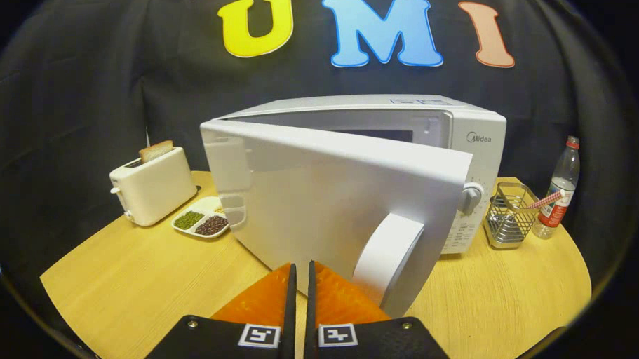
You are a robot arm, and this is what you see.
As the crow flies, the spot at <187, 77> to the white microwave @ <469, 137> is 91.5 centimeters.
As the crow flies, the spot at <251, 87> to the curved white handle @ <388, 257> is 76.4 centimeters.
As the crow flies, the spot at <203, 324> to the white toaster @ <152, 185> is 51.7 centimeters.
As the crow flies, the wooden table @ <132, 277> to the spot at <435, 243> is 49.0 centimeters.
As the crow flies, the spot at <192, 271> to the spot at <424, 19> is 94.4 centimeters.
